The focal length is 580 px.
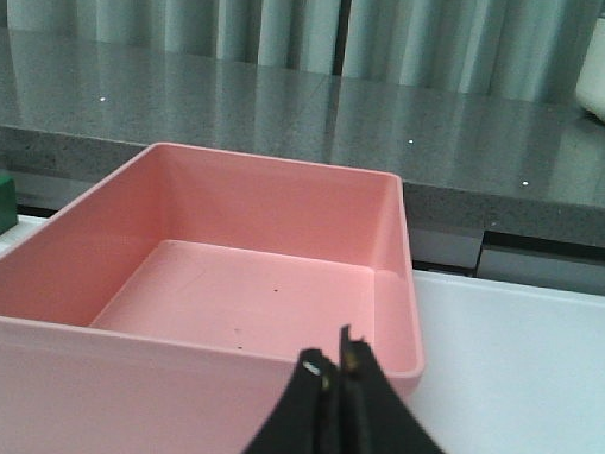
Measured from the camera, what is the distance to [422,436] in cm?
7.9

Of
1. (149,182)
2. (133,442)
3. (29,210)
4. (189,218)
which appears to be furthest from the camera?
(29,210)

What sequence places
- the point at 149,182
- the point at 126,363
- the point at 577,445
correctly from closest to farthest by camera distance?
the point at 126,363 → the point at 577,445 → the point at 149,182

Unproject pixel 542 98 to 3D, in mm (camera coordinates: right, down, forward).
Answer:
(468, -251, 1132)

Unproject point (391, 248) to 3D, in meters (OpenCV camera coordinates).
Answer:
(0.073, 0.018, 0.478)

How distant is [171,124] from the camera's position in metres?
0.663

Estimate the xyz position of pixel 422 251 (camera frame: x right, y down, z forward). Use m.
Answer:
(0.125, 0.025, 0.603)

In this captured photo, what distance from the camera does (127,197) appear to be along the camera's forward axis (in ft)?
1.644

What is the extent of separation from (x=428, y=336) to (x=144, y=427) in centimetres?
26.5

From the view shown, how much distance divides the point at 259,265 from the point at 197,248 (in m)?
0.067

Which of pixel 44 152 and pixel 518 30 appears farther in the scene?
pixel 518 30

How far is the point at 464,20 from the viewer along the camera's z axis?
110.4 centimetres

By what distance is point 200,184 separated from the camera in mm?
572

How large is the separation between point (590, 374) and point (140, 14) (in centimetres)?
106.2

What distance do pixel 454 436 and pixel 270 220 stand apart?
0.277 metres

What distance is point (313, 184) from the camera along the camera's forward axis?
22.07 inches

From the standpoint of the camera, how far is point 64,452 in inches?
12.56

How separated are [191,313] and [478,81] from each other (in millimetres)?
862

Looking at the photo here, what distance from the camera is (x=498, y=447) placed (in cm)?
37.9

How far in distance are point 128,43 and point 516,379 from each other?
1.035 meters

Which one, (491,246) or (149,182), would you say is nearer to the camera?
(149,182)

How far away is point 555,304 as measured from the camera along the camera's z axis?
56.3 cm
